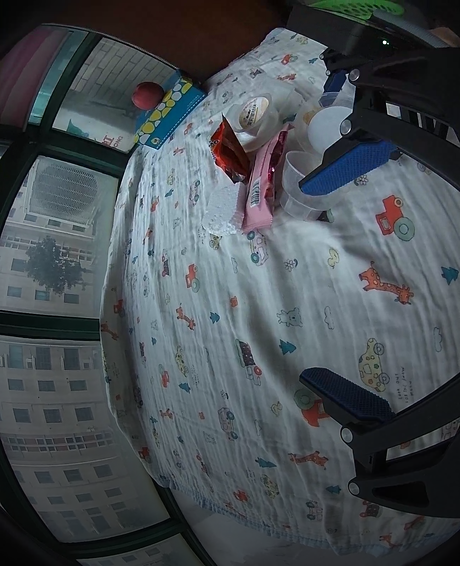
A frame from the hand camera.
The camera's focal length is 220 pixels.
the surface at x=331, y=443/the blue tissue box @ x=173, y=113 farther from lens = The blue tissue box @ x=173, y=113
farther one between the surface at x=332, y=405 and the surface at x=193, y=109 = The surface at x=193, y=109
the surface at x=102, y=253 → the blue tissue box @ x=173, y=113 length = 44.7 cm
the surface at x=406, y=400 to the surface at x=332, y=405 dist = 13.1 cm
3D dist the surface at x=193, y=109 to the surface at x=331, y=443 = 71.0 cm
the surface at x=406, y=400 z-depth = 12.9 cm
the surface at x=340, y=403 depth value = 7.1 cm
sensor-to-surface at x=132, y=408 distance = 40.4 cm
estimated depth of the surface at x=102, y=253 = 55.6 cm
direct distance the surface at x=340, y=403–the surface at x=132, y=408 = 50.9 cm
